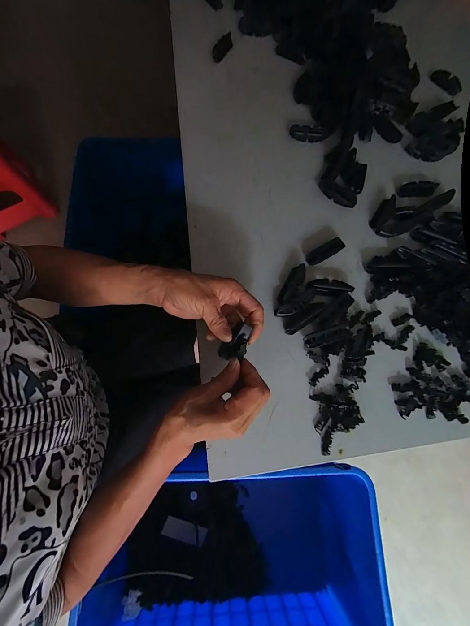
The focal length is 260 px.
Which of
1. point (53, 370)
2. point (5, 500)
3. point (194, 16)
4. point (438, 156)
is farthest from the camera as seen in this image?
point (194, 16)

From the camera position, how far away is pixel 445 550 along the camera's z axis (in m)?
0.81

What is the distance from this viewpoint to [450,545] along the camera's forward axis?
817mm

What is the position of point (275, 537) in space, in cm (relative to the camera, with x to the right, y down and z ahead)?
(12.4, 68.2, 77.8)

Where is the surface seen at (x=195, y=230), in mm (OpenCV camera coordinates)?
(-64, -134, 418)

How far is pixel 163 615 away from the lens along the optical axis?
2.170 feet

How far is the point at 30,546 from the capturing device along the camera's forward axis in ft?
0.61

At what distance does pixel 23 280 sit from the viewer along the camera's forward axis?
30.1cm

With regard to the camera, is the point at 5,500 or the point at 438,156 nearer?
the point at 5,500

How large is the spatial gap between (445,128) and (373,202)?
237 millimetres

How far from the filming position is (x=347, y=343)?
373 mm

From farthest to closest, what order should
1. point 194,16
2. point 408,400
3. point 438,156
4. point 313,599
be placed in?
point 313,599
point 194,16
point 438,156
point 408,400

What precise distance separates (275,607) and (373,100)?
120.6 centimetres

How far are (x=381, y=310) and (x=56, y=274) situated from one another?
46.3 cm

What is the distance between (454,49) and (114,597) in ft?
5.64

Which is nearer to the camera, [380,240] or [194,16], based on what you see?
[380,240]

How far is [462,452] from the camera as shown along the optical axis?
36.31 inches

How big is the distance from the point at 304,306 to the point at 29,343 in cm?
31.9

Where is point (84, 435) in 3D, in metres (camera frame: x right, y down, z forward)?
(-0.150, 0.122, 0.257)

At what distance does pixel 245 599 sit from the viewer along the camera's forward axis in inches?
27.64

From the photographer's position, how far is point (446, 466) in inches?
34.90

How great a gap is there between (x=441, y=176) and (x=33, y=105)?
175.6 cm

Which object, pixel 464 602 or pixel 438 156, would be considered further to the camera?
pixel 464 602
